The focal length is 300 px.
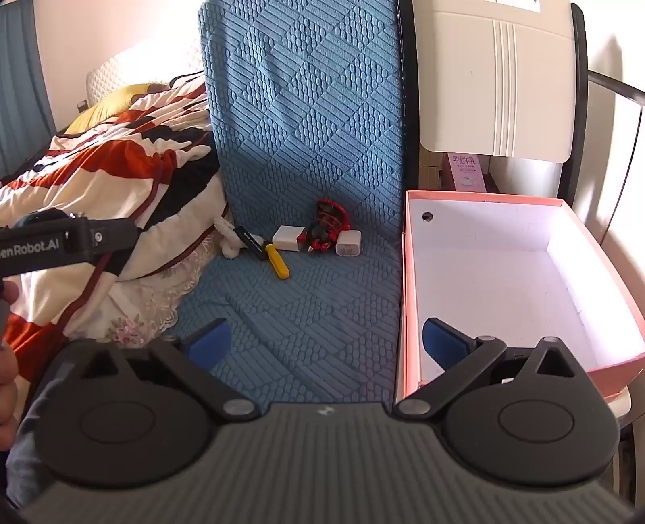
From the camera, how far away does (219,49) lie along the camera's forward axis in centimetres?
43.0

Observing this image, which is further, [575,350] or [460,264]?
[460,264]

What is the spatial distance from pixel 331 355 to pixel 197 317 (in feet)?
0.77

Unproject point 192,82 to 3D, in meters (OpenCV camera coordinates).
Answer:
(-0.600, -0.748, 1.067)

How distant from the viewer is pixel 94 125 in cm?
127.2

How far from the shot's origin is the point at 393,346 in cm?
38.4

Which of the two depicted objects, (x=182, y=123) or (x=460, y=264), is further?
(x=182, y=123)

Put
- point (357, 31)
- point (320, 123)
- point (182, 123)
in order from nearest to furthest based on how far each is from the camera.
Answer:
point (357, 31) → point (320, 123) → point (182, 123)

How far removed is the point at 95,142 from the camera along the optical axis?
0.85 metres

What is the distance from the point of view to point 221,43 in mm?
423

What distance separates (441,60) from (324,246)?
1.244 ft

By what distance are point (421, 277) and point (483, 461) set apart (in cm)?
45.5

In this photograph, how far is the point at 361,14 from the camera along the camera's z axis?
0.35 metres

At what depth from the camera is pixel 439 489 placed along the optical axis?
0.114 ft

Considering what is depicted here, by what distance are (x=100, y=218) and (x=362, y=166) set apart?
45.6 centimetres

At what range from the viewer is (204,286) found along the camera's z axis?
1.680 ft

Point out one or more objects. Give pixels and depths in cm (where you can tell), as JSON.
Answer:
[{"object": "pink carton", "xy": [465, 171], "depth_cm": 126.6}, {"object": "pink box", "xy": [407, 290]}]

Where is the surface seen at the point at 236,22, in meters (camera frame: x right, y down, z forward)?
(-0.163, -0.407, 0.397)
